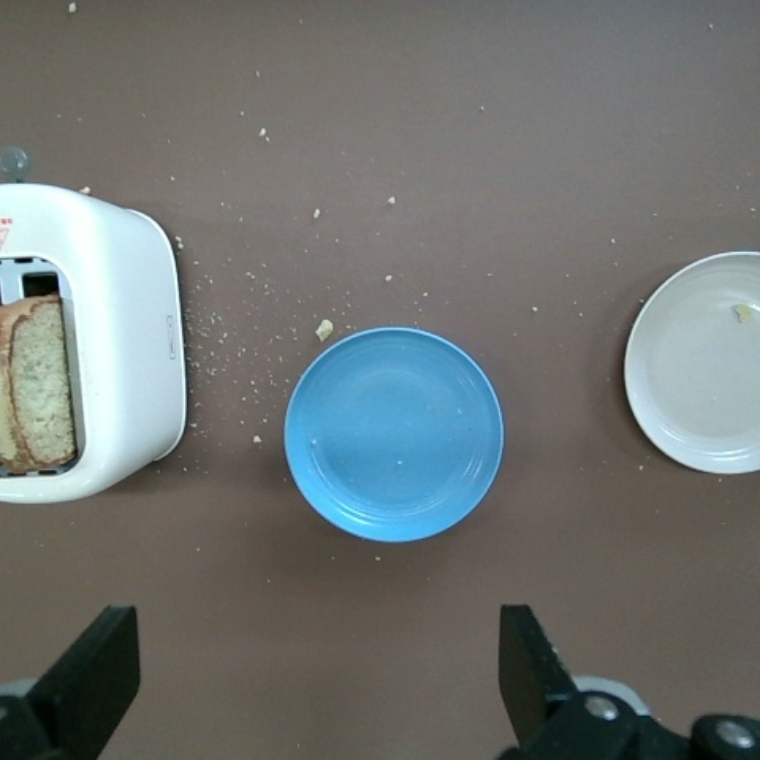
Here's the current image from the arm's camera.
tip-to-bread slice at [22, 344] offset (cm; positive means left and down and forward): [19, -7, 21]
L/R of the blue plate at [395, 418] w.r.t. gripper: right
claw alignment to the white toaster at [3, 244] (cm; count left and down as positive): [23, -14]
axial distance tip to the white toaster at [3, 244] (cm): 25
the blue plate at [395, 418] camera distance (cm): 57
